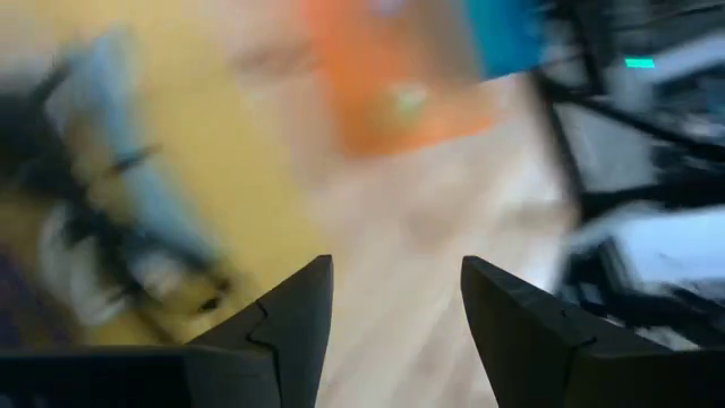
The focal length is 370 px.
- Which is closest to the camera between the spot at pixel <117, 231> and the spot at pixel <329, 356>?
= spot at pixel <117, 231>
- Which is closest to the camera between the spot at pixel <173, 236> and the spot at pixel <287, 134>?
= spot at pixel <173, 236>
